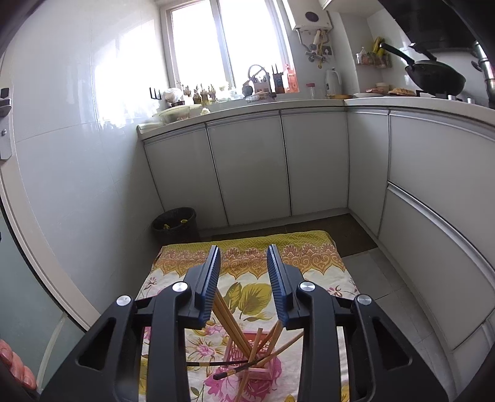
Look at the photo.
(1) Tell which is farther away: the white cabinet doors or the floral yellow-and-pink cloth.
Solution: Probably the white cabinet doors.
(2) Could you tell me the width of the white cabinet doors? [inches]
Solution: About 15.5 inches across.
